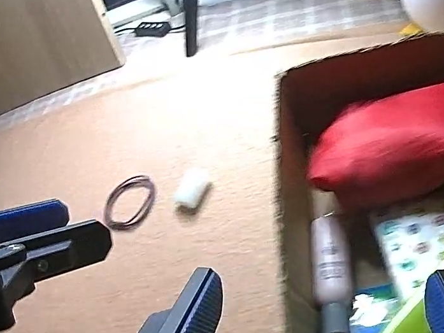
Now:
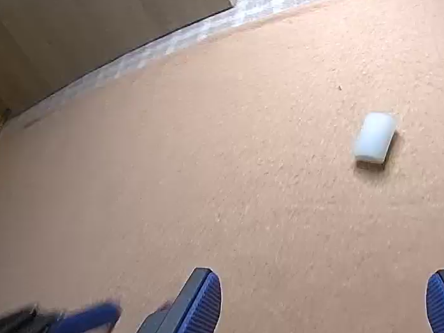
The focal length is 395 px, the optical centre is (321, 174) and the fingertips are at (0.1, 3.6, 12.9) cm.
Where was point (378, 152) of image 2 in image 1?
[191, 200]
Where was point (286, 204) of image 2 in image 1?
[125, 238]
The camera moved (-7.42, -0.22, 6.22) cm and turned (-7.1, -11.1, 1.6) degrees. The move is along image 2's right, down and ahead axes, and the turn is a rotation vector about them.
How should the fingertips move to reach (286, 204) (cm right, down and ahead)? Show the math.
In image 1: (125, 238)
Lens distortion: too large to triangulate
Depth by eye: about 24.9 cm
Right of the camera = (x - centre x) * depth / focal length = (286 - 321) * 24.9 / 395 = -2.2 cm
Down from the camera = (y - centre y) * depth / focal length = (204 - 174) * 24.9 / 395 = 1.9 cm
From the fingertips = (right, down, depth) - fingertips = (-2.2, 1.9, 24.9) - (0.1, 3.6, 12.9) = (-2.3, -1.7, 12.0) cm
Between the fingers? no
